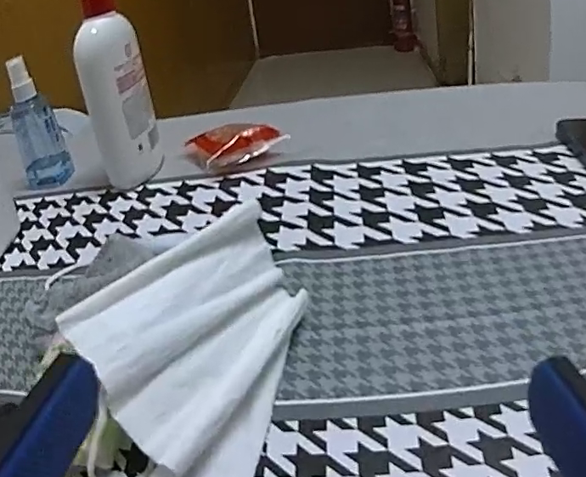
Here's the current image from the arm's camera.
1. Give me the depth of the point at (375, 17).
3.58 meters.
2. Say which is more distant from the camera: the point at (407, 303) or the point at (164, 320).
The point at (407, 303).
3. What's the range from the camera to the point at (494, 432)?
0.19 meters.
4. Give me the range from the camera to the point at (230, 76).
3.00 meters.
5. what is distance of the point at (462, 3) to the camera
2.46 meters.
